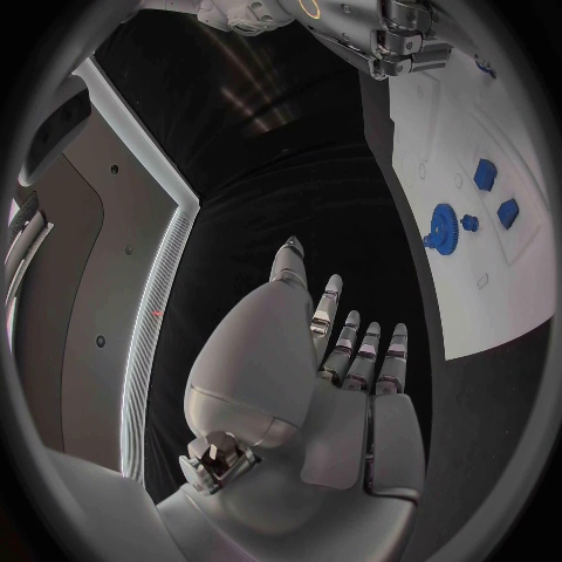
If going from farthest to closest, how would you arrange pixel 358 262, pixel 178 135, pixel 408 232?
pixel 178 135
pixel 358 262
pixel 408 232

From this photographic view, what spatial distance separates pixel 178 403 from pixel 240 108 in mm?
1667

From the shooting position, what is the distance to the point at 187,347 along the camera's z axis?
0.946 m

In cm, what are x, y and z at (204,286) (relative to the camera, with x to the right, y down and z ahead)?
(-58.1, 1.7, 111.3)

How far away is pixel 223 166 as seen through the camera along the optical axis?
1.312 m

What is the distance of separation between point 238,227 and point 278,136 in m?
0.662

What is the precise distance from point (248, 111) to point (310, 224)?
83.8cm

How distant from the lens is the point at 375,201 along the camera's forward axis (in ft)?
2.443

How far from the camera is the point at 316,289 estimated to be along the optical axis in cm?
72.9

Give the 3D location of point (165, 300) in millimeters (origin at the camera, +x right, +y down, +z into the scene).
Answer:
(-1074, 125, 1245)

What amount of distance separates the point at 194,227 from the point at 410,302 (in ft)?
6.011

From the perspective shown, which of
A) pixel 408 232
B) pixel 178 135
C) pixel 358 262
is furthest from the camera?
pixel 178 135

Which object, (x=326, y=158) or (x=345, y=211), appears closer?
(x=345, y=211)

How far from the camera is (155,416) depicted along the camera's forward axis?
773 mm

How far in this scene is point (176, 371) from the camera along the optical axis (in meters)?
0.886

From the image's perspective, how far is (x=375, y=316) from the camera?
1.902 ft

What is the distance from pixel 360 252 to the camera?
2.288 ft

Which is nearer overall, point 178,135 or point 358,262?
point 358,262

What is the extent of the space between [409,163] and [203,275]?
1287 millimetres

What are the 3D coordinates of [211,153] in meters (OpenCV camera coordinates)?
(-0.646, -0.949, 1.200)

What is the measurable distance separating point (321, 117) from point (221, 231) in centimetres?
104.3

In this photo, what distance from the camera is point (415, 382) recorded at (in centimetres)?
42.3

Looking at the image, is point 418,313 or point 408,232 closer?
point 408,232
